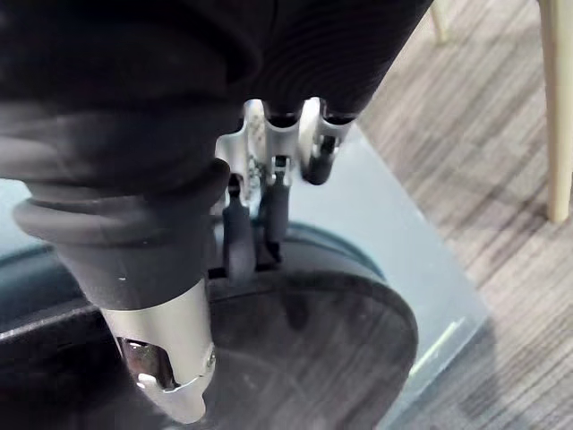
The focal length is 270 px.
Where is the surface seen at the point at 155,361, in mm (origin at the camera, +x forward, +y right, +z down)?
(79, -36, 39)

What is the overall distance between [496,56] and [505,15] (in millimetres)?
133

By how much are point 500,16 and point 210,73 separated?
3.216ft

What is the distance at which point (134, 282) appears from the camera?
0.209 feet

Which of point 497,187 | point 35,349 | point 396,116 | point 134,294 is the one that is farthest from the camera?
point 396,116

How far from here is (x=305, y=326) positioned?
0.189 meters

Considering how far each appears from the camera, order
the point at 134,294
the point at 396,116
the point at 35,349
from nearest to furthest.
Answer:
1. the point at 134,294
2. the point at 35,349
3. the point at 396,116

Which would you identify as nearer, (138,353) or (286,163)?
(138,353)

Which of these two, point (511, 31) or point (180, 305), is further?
point (511, 31)

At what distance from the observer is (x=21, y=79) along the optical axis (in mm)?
34

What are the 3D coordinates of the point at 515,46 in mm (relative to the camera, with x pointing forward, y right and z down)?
(610, 546, -415)

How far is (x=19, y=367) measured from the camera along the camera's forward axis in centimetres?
11.8

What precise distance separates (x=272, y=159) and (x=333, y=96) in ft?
0.180

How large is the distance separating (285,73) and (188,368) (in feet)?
0.294

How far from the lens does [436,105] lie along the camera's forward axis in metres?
0.706

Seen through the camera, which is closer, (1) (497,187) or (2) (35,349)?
(2) (35,349)

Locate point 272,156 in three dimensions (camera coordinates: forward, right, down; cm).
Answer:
(12.6, -0.3, -3.2)

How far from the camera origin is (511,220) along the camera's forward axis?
1.737 ft

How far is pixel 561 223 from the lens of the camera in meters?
0.477

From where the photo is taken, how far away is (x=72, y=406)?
134mm

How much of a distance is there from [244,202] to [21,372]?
127 millimetres

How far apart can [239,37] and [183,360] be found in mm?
86

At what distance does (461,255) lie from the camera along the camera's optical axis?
0.573 metres
